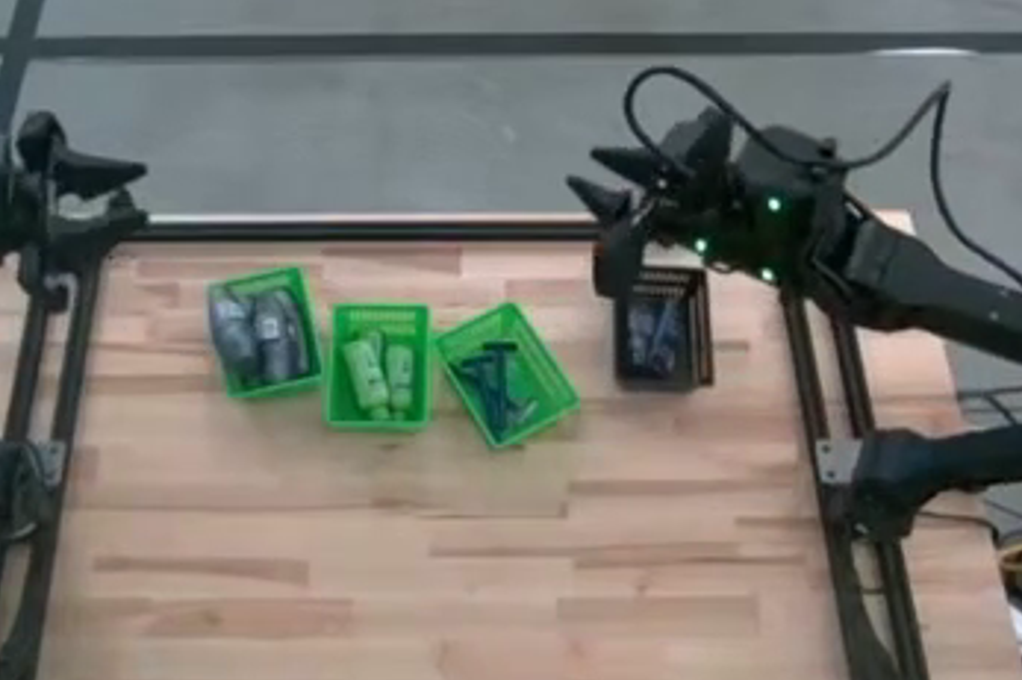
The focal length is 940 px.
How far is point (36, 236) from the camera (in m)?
0.749
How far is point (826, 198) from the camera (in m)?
0.664
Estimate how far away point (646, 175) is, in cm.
81.5
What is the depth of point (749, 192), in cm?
68.6
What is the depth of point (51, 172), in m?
0.796
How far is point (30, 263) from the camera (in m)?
0.724
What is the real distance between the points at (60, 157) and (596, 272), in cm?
45.4
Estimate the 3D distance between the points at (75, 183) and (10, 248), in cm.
8.0
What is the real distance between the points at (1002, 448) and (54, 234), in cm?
80.9
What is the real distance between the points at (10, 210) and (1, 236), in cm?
3.0
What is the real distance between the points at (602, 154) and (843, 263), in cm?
22.6
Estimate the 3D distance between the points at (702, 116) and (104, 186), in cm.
51.7
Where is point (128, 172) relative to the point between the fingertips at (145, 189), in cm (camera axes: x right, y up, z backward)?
-1.9, 1.7, -1.2
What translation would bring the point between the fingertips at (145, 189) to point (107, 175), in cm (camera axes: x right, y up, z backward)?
-3.7, 1.5, -1.5
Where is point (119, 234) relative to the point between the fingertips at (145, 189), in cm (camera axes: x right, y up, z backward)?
-1.8, -3.9, 1.4
